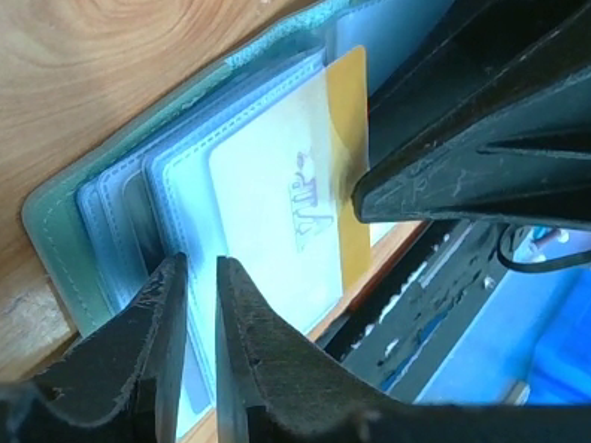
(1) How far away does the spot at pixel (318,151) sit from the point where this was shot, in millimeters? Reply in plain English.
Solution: The spot at pixel (318,151) sits about 169 mm away.
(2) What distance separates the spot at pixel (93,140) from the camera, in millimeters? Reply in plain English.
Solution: It's about 125 mm away.
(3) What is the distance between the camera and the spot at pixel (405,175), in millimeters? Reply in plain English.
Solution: Its depth is about 171 mm.
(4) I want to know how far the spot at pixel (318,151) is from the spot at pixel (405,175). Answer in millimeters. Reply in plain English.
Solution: Looks like 23 mm.
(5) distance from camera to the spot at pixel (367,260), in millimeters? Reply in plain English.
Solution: Somewhere near 218 mm.
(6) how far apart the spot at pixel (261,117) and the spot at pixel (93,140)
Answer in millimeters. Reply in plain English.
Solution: About 40 mm.
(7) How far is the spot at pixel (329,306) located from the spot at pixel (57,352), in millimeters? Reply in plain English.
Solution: It's about 94 mm.
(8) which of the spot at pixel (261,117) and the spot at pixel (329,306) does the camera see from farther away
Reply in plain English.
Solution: It's the spot at pixel (329,306).
